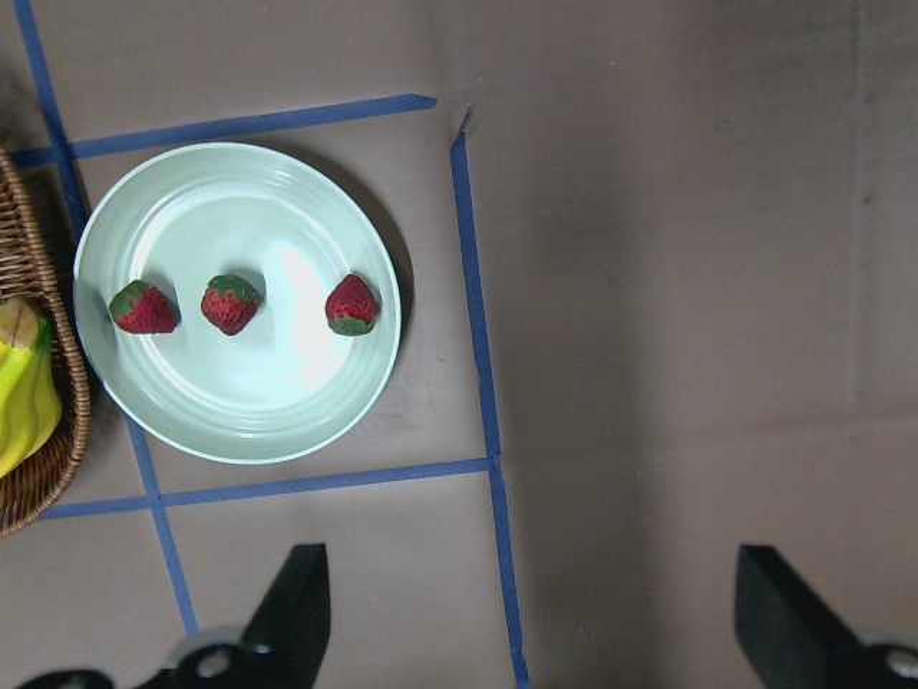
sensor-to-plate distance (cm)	43
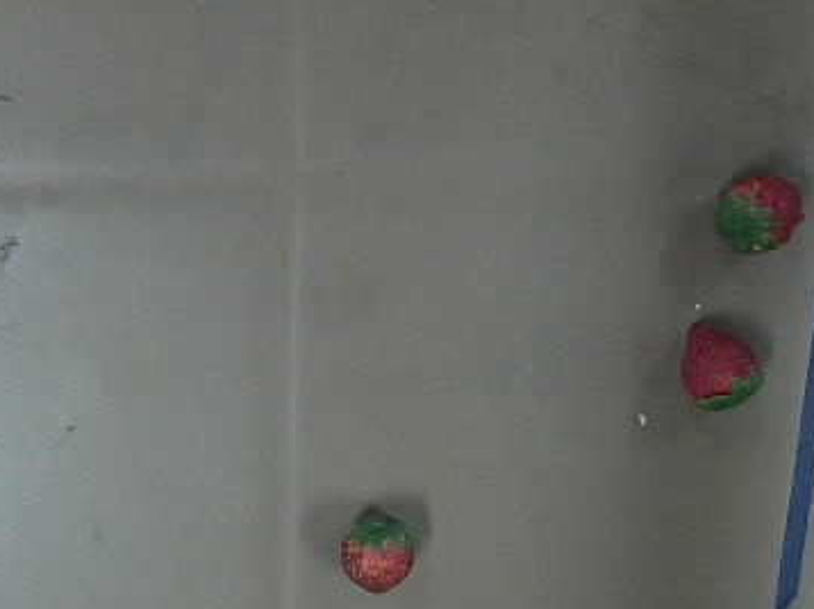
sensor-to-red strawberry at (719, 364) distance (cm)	44
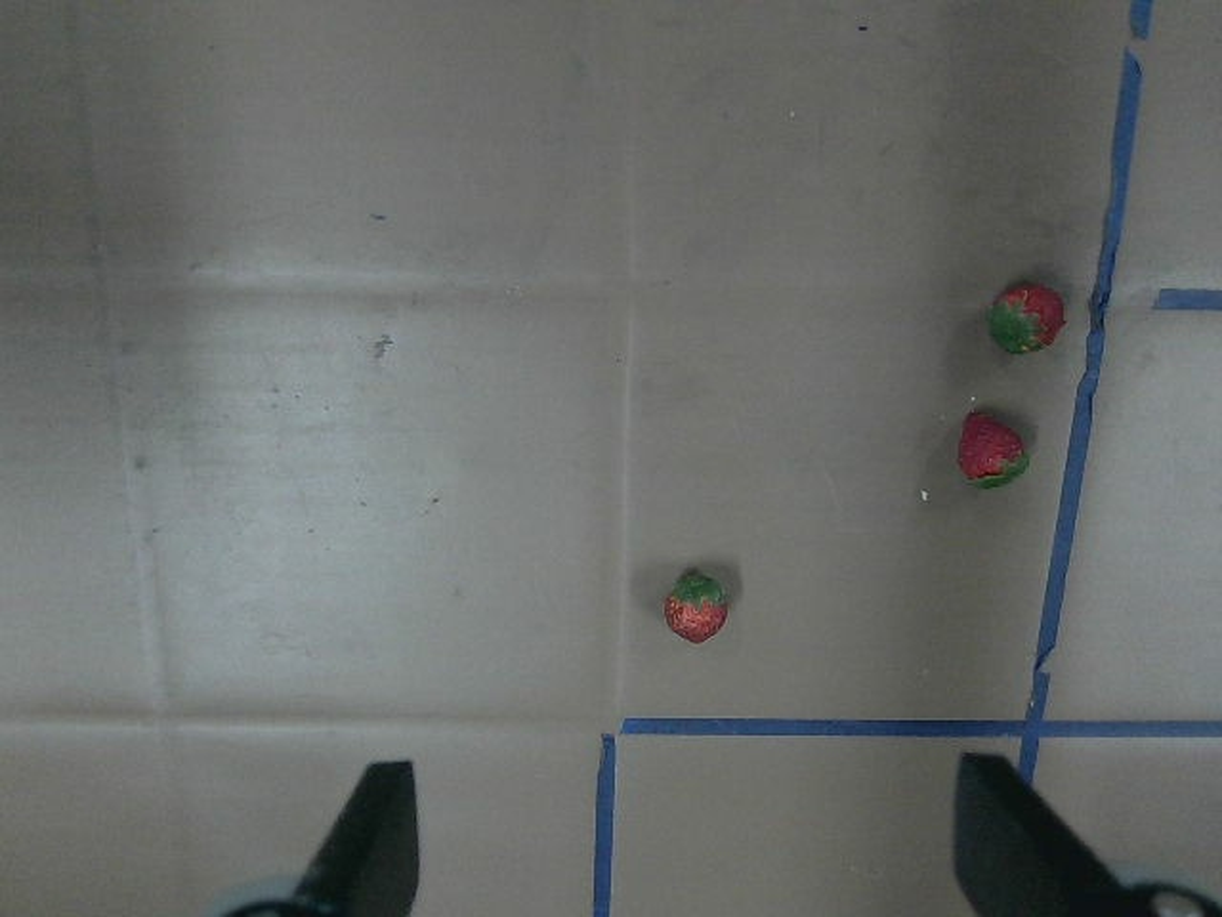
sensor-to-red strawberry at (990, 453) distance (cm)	43
